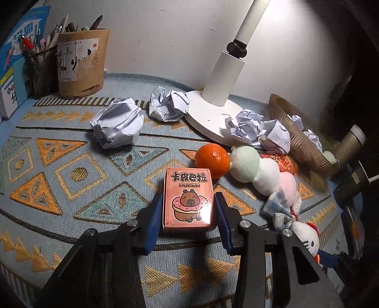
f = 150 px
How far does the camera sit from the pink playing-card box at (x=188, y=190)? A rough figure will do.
5 in

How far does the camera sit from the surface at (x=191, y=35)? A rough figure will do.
8 in

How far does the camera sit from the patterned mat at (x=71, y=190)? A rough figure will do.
4 in

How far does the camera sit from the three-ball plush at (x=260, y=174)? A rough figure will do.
6 in

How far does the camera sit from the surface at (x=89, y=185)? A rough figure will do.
4 in

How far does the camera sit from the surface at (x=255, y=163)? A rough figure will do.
6 in

